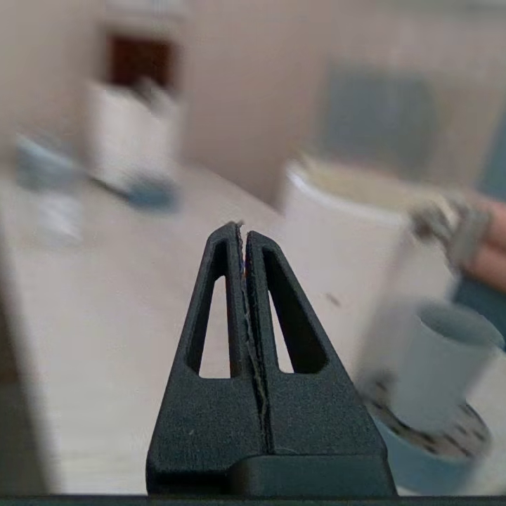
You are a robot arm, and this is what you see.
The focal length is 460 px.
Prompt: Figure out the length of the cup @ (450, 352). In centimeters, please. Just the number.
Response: 12.5

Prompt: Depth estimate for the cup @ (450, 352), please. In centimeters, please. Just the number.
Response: 39.2

